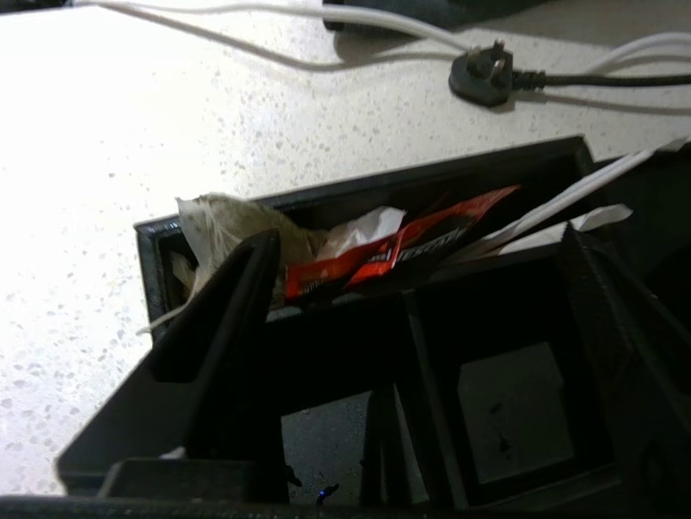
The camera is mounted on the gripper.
1. Tell which is farther away: the pale tea bag @ 223,215 or the point at 658,27. Reply in plain English.
Farther: the point at 658,27
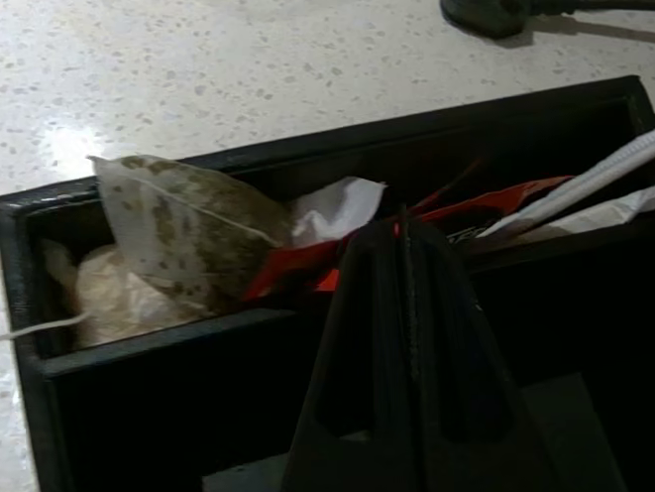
2. Tell which is farther away: the point at 117,79 or the pyramid tea bag @ 184,221. Reply in plain English.
Farther: the point at 117,79
